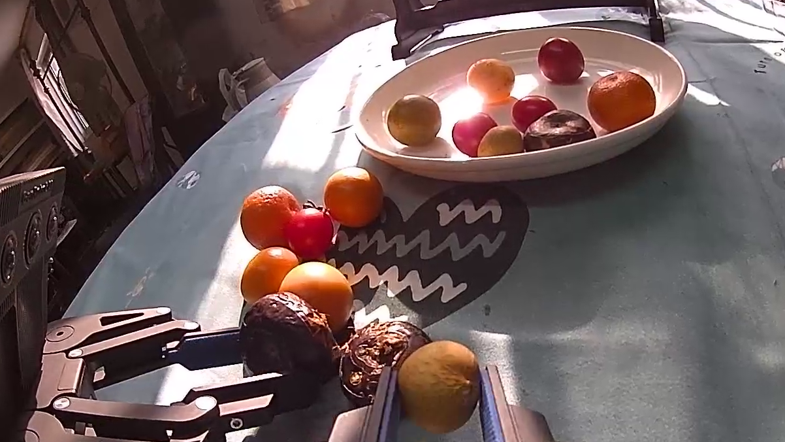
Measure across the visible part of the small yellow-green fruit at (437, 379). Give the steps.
Real size: about 2.8 cm
Edges: (436, 341), (439, 433)
Apparent size = sqrt((439 - 436)^2 + (433 - 341)^2) = 92 px
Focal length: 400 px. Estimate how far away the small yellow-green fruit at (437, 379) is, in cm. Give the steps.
Distance = focal length * real size / apparent size = 400 * 2.8 / 92 = 12.2 cm
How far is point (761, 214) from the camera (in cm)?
15.9
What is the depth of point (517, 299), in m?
0.183
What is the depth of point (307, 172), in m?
0.337
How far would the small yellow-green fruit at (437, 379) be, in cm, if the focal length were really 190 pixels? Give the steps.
Distance = focal length * real size / apparent size = 190 * 2.8 / 92 = 5.8 cm
